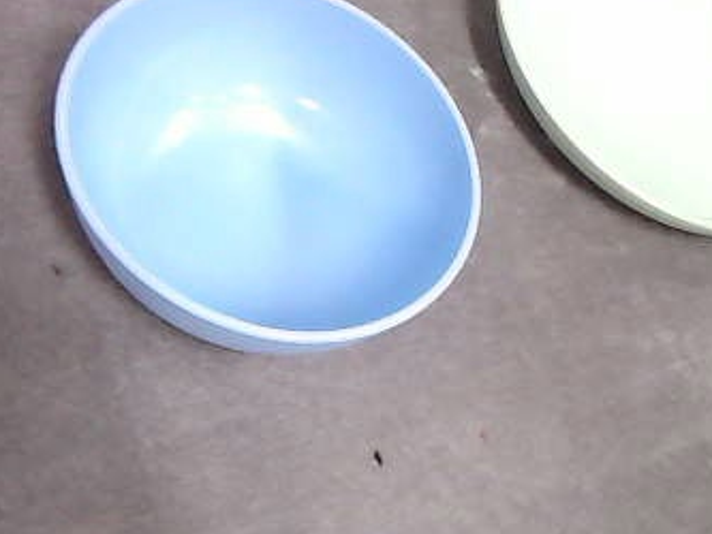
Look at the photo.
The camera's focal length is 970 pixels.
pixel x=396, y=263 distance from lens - 34.3 centimeters
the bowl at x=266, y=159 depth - 36.7 centimeters
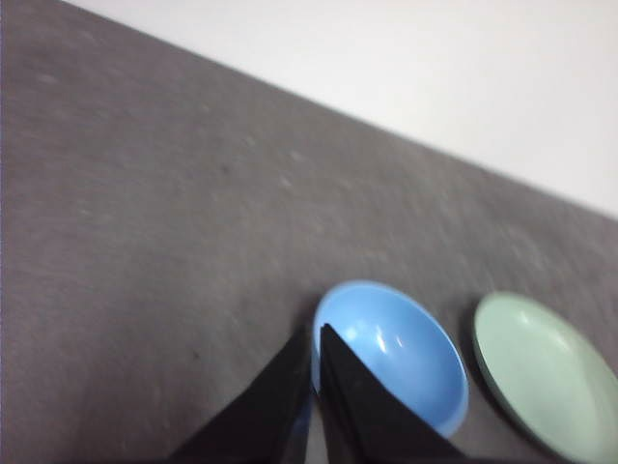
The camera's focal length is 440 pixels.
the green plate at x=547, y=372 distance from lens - 49.9 centimeters
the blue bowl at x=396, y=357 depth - 39.2 centimeters
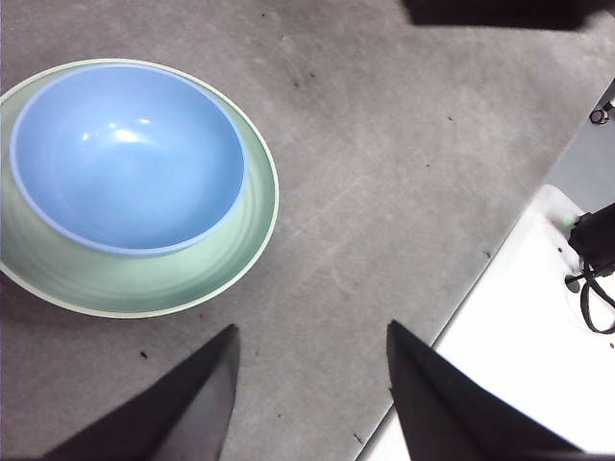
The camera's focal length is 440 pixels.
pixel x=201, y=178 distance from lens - 30.5 centimeters
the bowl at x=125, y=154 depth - 29.8 centimeters
